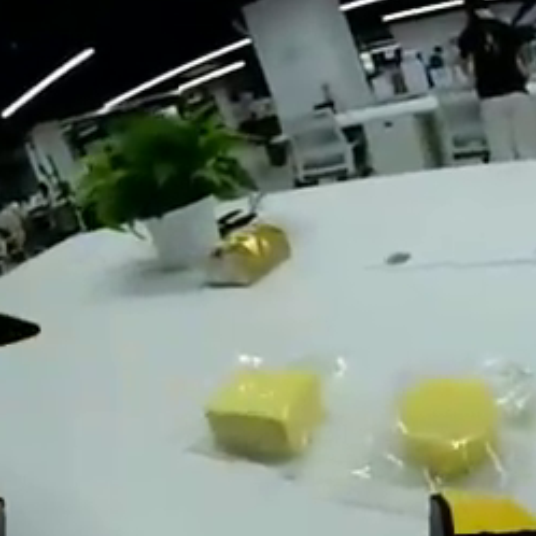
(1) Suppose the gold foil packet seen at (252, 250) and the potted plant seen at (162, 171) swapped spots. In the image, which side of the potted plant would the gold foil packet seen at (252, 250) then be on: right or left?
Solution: left
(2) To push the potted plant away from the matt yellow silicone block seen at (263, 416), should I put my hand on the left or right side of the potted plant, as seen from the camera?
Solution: right
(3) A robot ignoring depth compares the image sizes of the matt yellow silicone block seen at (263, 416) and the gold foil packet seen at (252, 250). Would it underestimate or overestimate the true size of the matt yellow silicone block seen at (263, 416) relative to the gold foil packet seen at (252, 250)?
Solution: overestimate
